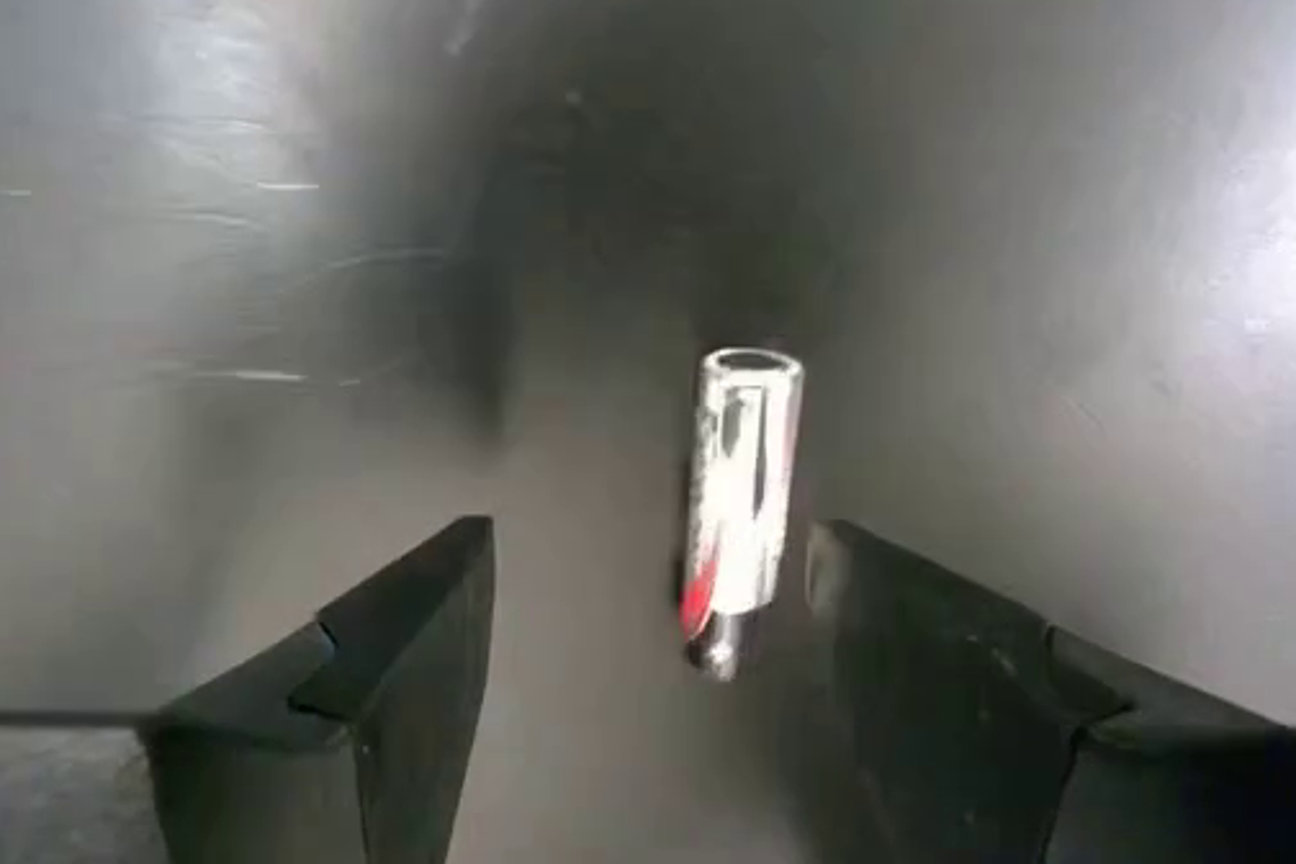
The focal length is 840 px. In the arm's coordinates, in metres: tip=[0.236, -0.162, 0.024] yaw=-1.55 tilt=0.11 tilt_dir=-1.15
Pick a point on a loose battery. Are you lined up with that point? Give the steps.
Loose battery: at (736, 502)
Where the gripper would land: (613, 467)
Gap right in the image ≈ 0.017 m
Gap up in the image ≈ -0.002 m
Image right, in the arm's axes = (cos(yaw), sin(yaw)) = (cos(-1.55), sin(-1.55)) = (0.021, -1.000)
Image up, in the arm's axes = (-sin(yaw), cos(yaw)) = (1.000, 0.021)
Move = gap right * image right + gap up * image up = 0.017 * (0.021, -1.000) + (-0.002) * (1.000, 0.021) = (-0.002, -0.017) m
Goal = tip + move = (0.236, -0.162) + (-0.002, -0.017) = (0.234, -0.179) m
Distance to move = sqrt((-0.002)^2 + (-0.017)^2) = 0.017 m
Lined up (within 0.02 m)? 0.017 < 0.02, so yes
